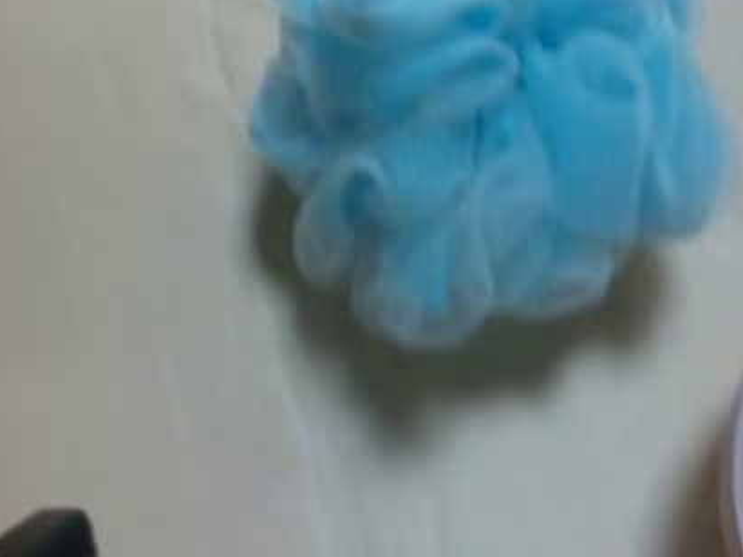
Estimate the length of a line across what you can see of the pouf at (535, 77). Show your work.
True size ≈ 12.3 cm
Endpoints: (251, 132), (693, 48)
Apparent size = √((693 − 251)² + (132 − 48)²) = 450 px
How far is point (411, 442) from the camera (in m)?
0.35
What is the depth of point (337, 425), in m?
0.34
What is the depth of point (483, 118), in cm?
27.5
